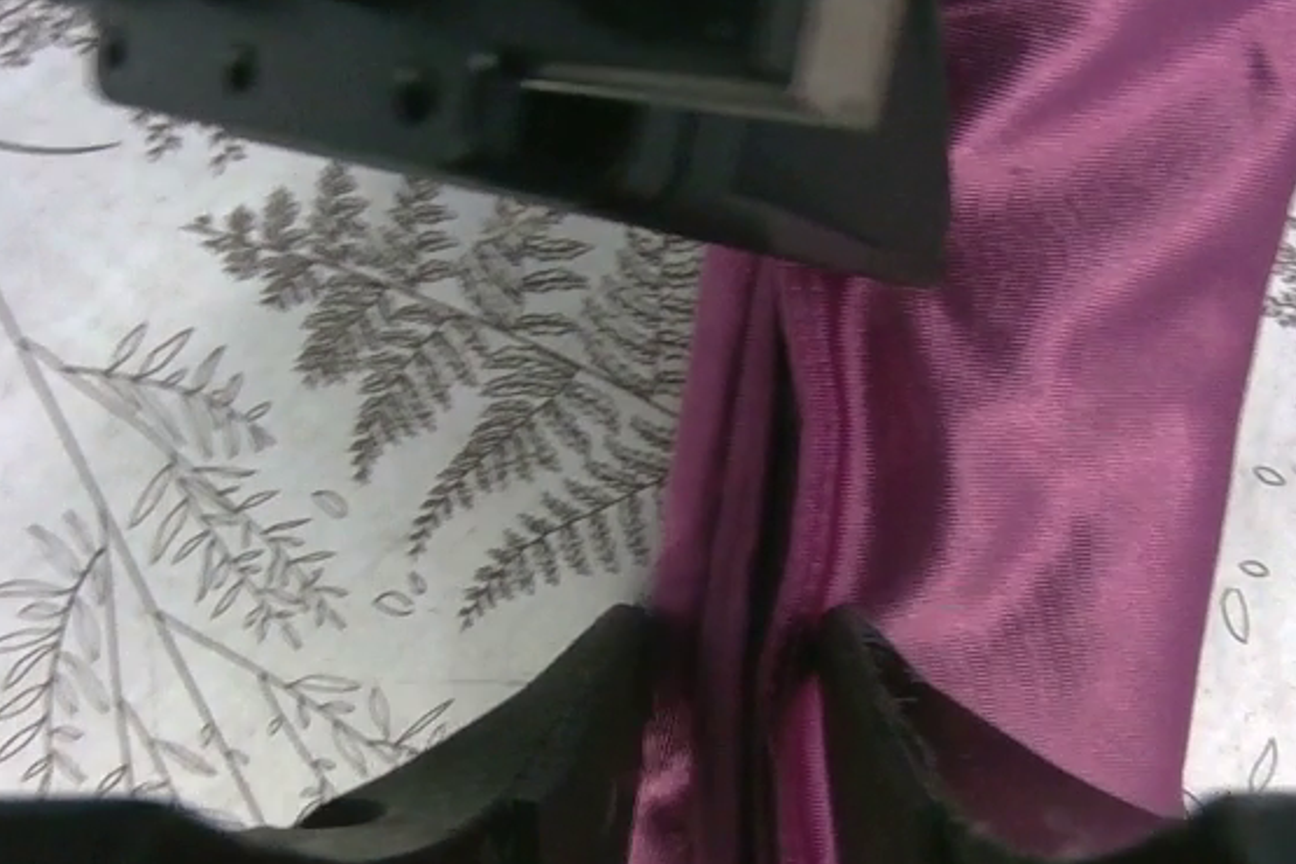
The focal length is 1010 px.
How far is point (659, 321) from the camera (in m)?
0.146
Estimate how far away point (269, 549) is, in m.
0.142
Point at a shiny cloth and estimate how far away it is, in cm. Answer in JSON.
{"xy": [1019, 398], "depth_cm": 14.9}
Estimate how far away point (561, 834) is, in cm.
6.9
